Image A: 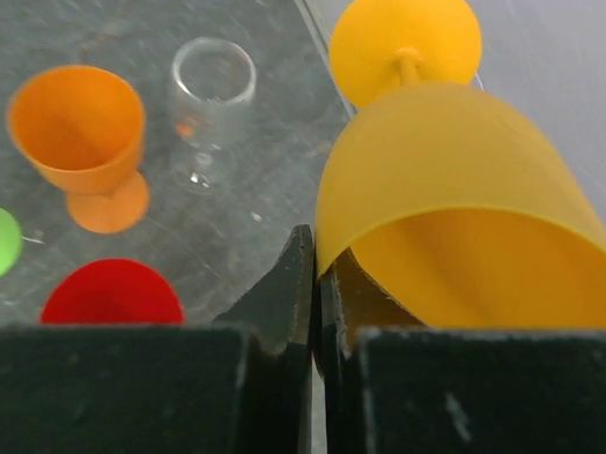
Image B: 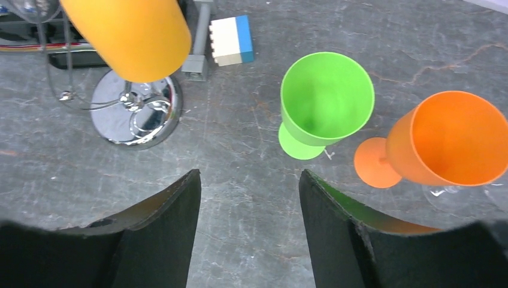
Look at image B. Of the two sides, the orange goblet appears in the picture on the right.
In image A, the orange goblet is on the left.
